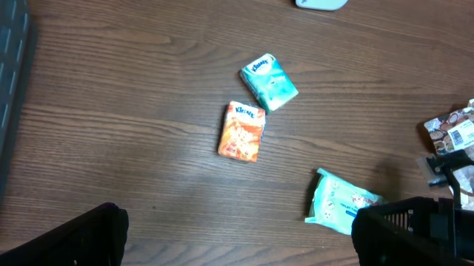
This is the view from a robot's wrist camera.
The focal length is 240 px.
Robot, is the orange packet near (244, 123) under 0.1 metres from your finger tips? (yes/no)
No.

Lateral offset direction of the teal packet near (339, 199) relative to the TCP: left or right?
It's right for the teal packet near (339, 199).

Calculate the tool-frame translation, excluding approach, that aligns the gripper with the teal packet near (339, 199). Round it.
You'd move 6 inches to the right and 6 inches down.

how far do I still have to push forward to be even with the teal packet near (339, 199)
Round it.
About 8 inches, forward only.

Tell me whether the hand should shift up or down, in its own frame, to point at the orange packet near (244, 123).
Move down.

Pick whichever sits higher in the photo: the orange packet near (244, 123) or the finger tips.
The orange packet near (244, 123) is higher in the photo.

